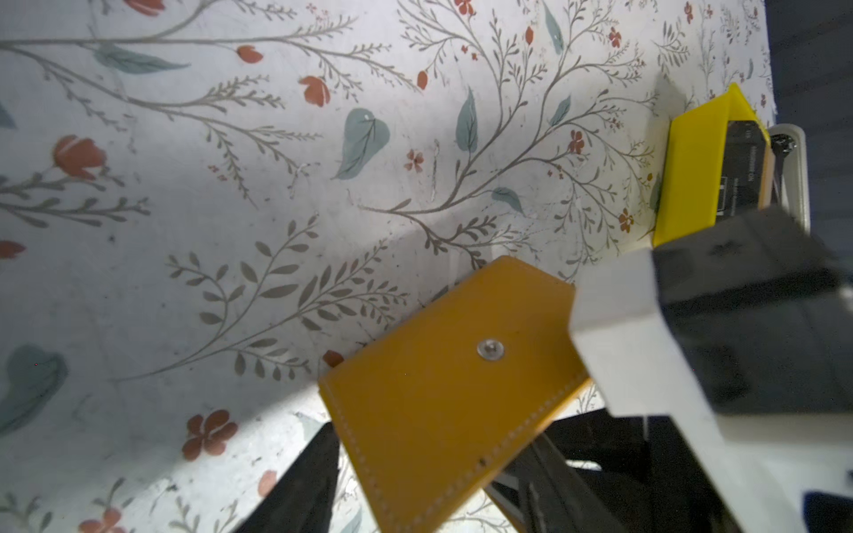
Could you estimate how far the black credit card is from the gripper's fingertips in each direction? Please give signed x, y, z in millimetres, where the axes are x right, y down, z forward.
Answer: (244, -120, 136)
